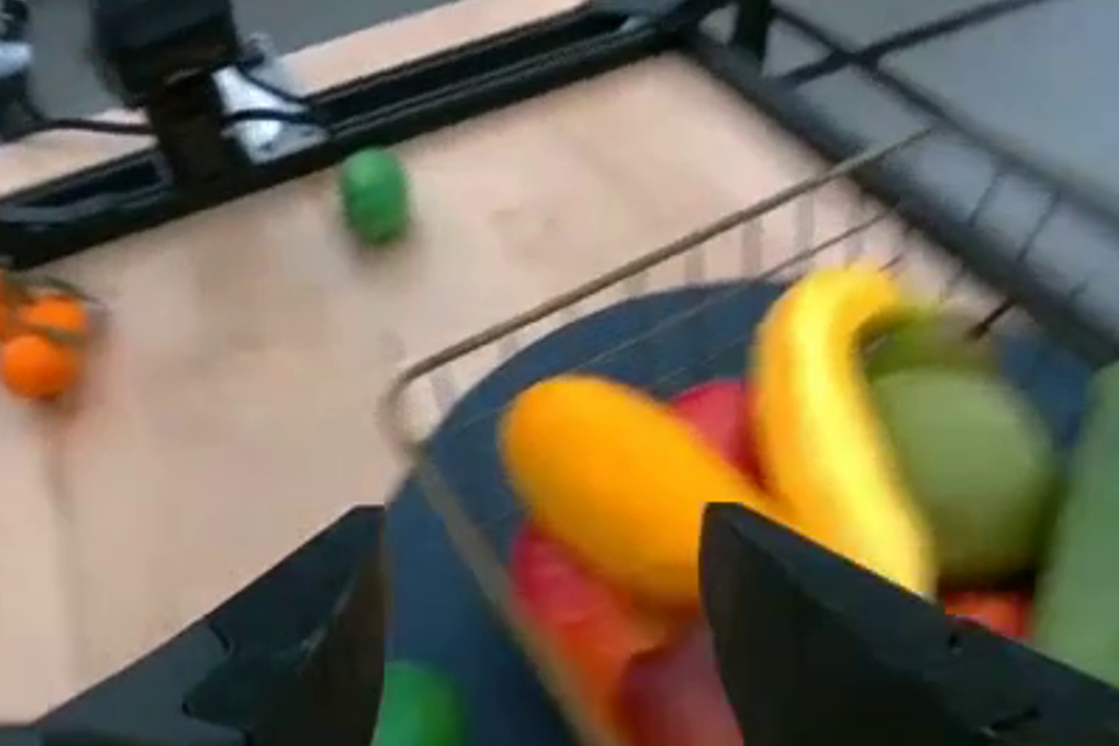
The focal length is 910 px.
> If the picture were reflected across its vertical centre line, is the green lime seen at (374, 178) then to the right or left of the green fruit seen at (971, 447)?
right
> Measuring sideways from the green lime seen at (374, 178), which edge of the frame, right or left, could a ruler reach in the shortest distance?
left
> Suppose the image is mirrored so that its left and right trade places. Is the green fruit seen at (971, 447) then on the right or left side?
left
